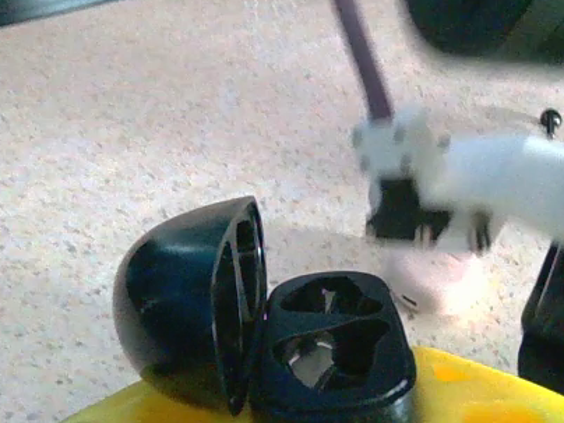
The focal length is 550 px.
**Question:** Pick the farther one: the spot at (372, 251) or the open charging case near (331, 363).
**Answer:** spot at (372, 251)

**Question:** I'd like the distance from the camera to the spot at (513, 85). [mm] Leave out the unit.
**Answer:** 468

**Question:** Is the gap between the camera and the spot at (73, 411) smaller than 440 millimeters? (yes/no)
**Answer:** Yes

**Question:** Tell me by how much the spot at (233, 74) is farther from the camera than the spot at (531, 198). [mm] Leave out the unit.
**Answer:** 333

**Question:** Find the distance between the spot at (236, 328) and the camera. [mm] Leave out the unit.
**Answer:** 70

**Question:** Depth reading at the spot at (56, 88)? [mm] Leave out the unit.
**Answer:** 469

